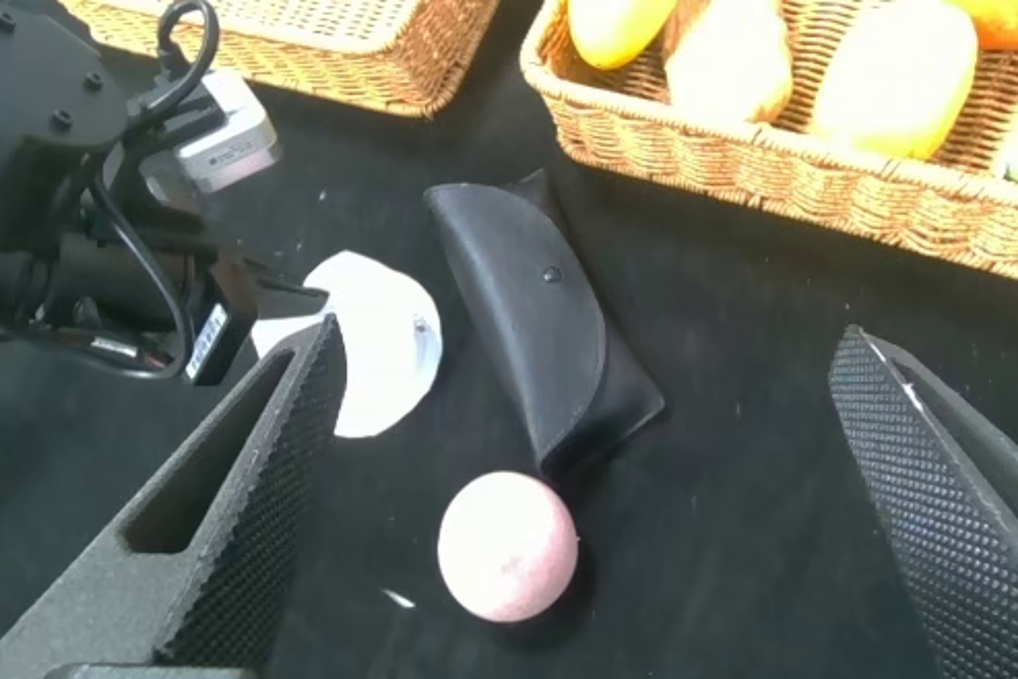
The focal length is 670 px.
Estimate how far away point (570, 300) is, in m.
0.34
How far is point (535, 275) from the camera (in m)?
0.35
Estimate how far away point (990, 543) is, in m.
0.09
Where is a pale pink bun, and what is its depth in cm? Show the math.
Location: (509, 545)
Endpoints: (509, 471), (509, 622)
Apparent size = 622 - 471 = 151 px
Real size ~ 6.9 cm
Depth = focal length * real size / apparent size = 670 * 6.9 / 151 = 30.6 cm
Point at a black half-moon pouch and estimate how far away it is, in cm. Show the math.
Location: (533, 310)
Endpoints: (445, 186), (613, 451)
Apparent size = sqrt((613 - 445)**2 + (451 - 186)**2) = 314 px
Real size ~ 17.3 cm
Depth = focal length * real size / apparent size = 670 * 17.3 / 314 = 36.9 cm
